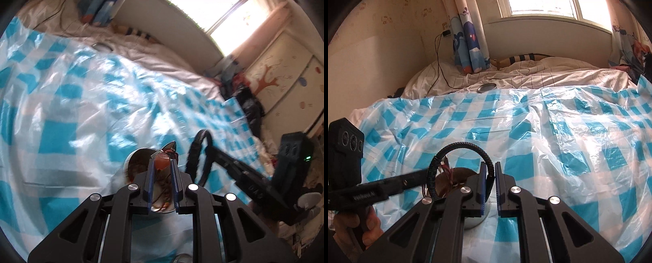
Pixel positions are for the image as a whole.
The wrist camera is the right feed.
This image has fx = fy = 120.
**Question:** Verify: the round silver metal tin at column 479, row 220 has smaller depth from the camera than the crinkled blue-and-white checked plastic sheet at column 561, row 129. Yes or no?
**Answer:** yes

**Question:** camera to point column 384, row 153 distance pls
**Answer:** roughly 30.4 centimeters

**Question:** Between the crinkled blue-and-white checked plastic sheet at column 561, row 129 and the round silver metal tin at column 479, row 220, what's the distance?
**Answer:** roughly 26.3 centimeters

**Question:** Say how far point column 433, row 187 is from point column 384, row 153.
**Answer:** roughly 35.8 centimeters

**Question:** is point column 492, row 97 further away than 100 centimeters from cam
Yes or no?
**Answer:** no

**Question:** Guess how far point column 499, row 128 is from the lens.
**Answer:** roughly 33.1 centimeters

